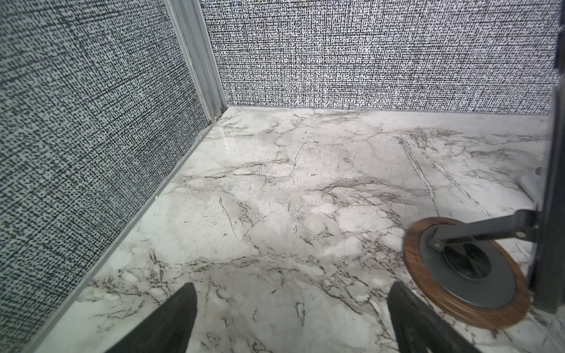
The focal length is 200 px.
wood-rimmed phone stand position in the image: (468, 271)
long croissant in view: No
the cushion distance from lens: Not in the image
